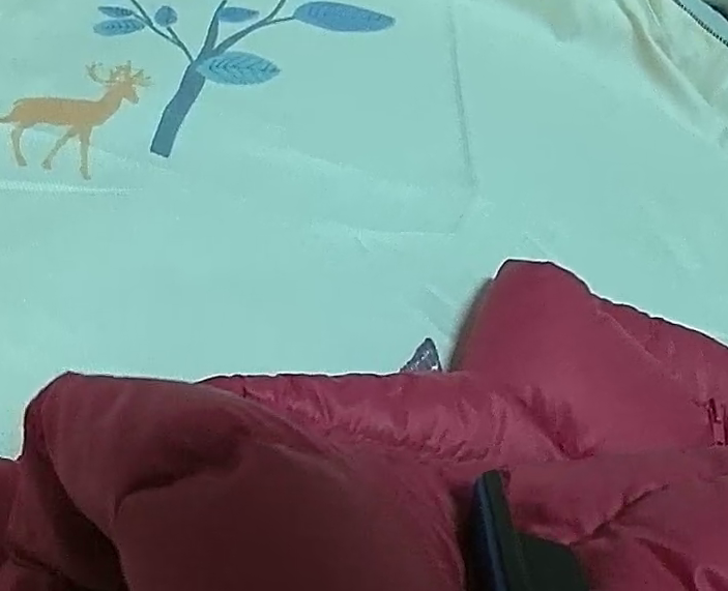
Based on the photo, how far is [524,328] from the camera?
195 mm

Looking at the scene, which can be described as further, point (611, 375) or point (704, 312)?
point (704, 312)

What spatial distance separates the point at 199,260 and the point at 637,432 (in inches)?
5.98

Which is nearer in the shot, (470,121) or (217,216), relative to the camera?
(217,216)

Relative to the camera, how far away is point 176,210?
0.717ft

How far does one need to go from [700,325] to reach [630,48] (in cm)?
25.9

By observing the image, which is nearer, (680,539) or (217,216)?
(680,539)

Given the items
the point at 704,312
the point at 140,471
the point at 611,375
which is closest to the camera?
the point at 140,471

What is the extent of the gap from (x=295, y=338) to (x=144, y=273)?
54 millimetres

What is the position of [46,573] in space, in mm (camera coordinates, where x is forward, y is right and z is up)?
(92, -56, -46)

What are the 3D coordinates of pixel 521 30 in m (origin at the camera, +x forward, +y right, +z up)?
(0.426, 0.110, 0.194)

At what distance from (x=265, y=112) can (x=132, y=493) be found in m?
0.21

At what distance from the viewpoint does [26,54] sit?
24.4 cm

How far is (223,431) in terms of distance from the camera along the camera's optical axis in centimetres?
8.9

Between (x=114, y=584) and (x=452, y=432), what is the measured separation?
9.4 cm

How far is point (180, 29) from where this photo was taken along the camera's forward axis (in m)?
0.29

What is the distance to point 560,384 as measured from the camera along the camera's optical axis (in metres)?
0.18

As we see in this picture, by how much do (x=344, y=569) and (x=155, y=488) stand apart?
30mm

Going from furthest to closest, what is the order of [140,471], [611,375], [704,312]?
[704,312], [611,375], [140,471]

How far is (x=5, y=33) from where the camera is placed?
0.25 meters

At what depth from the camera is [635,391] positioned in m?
0.19

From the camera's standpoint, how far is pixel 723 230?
14.09 inches

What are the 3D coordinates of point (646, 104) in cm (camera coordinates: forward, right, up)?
(43.1, 20.8, 14.7)
